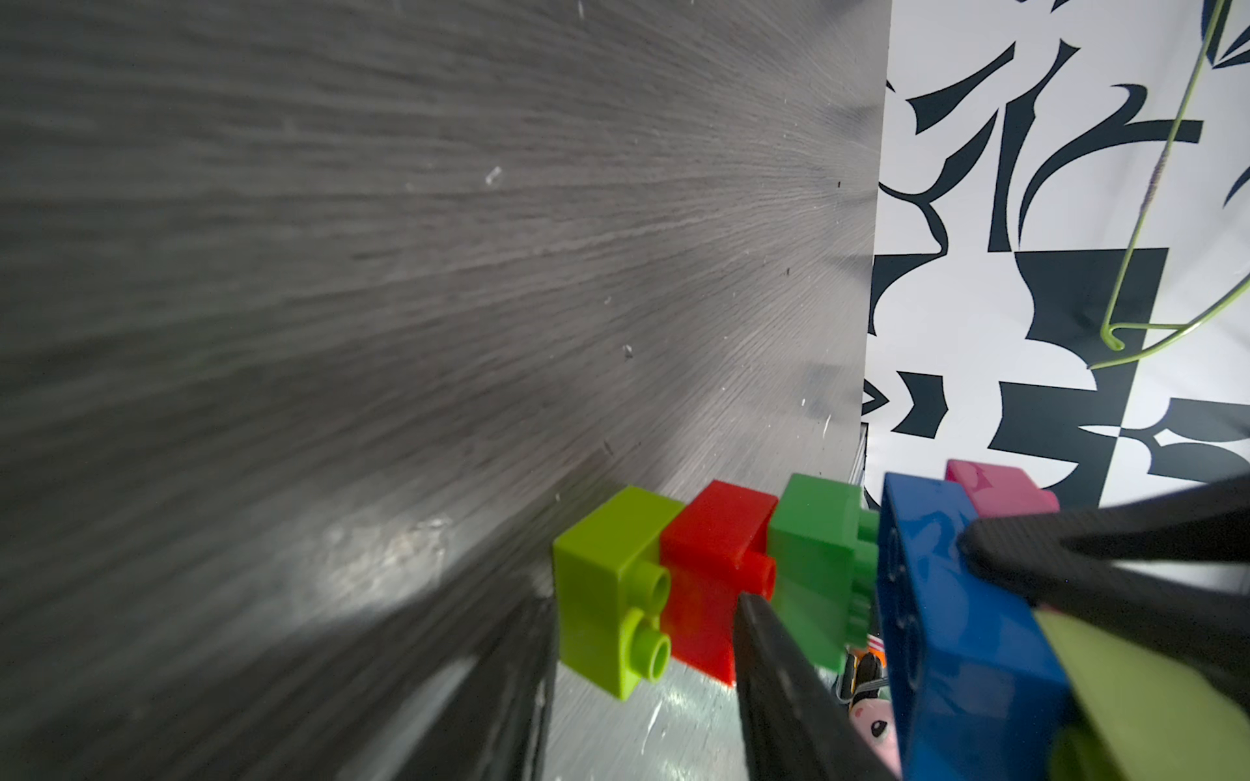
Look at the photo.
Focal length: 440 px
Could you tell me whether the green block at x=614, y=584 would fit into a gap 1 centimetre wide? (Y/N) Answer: N
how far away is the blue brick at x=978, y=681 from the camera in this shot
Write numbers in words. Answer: Seven centimetres
